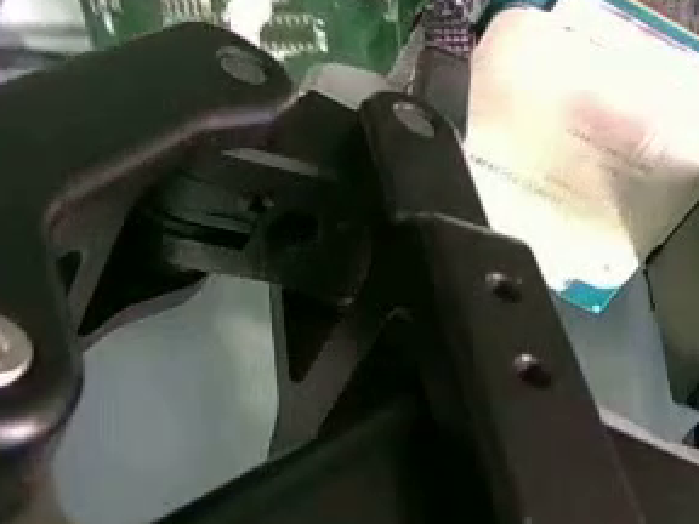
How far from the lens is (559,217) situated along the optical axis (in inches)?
5.88

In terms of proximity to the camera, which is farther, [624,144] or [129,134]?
[624,144]

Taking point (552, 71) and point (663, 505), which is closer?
point (663, 505)

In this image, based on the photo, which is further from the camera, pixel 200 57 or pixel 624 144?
pixel 624 144

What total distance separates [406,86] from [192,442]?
0.16 metres

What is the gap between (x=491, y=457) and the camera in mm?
68

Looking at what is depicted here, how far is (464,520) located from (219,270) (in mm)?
47

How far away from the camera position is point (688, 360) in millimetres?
132

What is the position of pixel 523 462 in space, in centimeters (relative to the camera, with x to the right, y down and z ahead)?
(1.2, 1.4, 6.8)

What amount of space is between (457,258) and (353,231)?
2.4cm

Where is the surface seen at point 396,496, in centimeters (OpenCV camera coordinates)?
(0.4, 1.7, 7.2)

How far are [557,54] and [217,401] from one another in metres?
0.16

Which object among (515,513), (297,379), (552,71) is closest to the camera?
(515,513)

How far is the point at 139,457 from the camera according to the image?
0.842 ft

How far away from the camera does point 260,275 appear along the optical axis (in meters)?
0.11

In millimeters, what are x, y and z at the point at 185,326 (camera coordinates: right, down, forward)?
(-47, 18, 296)

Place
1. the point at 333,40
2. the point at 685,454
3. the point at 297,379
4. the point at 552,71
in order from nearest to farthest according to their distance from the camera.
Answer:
1. the point at 685,454
2. the point at 297,379
3. the point at 552,71
4. the point at 333,40

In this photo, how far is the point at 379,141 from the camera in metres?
0.10

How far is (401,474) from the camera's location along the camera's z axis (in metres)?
0.07

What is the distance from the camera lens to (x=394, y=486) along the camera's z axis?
0.07 metres

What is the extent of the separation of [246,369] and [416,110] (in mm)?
176

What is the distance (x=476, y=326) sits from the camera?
7.9cm

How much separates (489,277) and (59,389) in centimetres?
3.7
